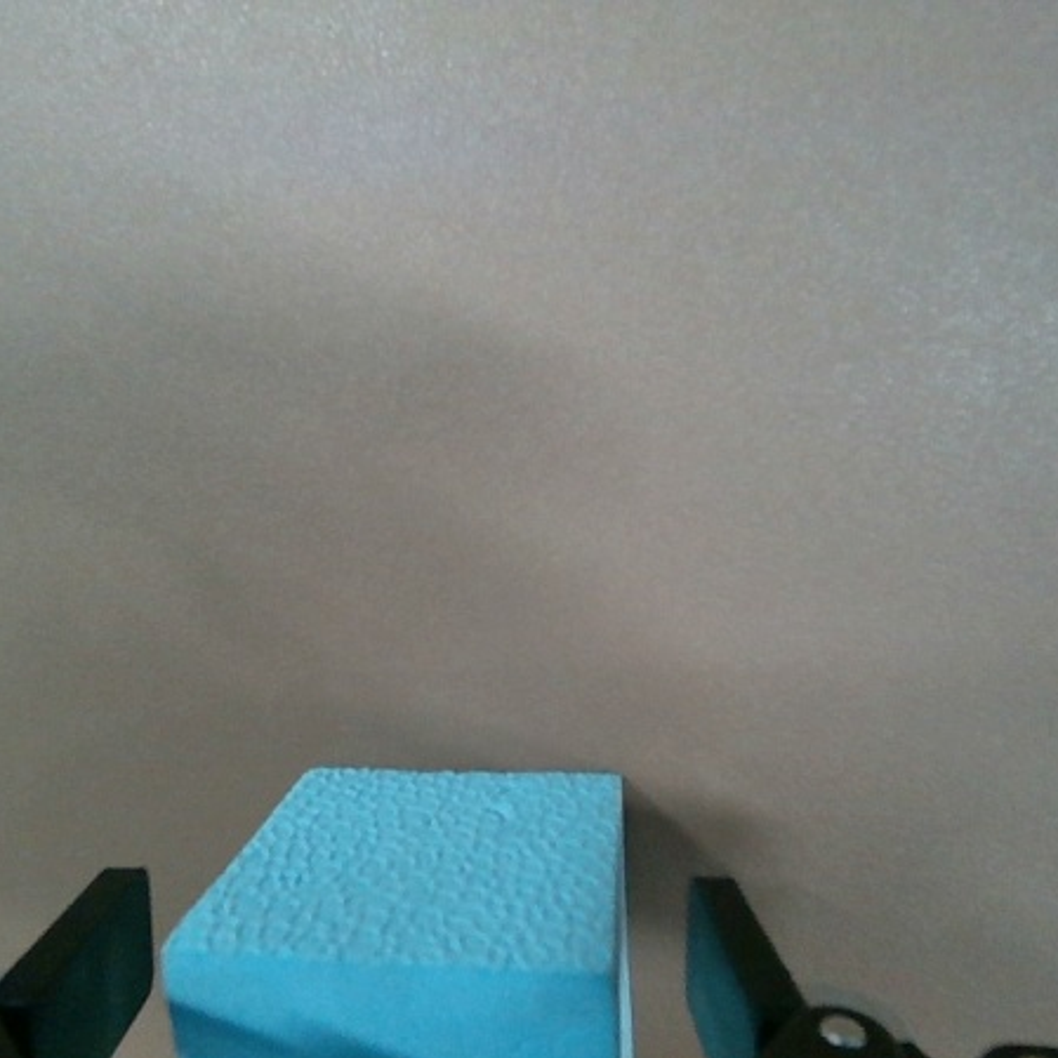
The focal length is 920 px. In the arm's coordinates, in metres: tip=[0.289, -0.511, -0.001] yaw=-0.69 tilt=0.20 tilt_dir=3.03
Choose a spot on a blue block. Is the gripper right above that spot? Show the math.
Blue block: at (425, 875)
Going straight down, the gripper lands at: (430, 899)
Gap right in the picture ≈ 0.008 m
Gap up in the picture ≈ 0.026 m
Picture right, in the arm's axes = (cos(yaw), sin(yaw)) = (cos(-0.69), sin(-0.69)) = (0.771, -0.637)
Picture up, in the arm's axes = (-sin(yaw), cos(yaw)) = (0.637, 0.771)
Move = gap right × picture right + gap up × picture up = 0.008 × (0.771, -0.637) + 0.026 × (0.637, 0.771) = (0.023, 0.015) m
New position = tip + move = (0.289, -0.511) + (0.023, 0.015) = (0.312, -0.496) m
Length of the move = √(0.023² + 0.015²) = 0.027 m
Lined up (within 0.02 m)? 0.027 ≥ 0.02, so no
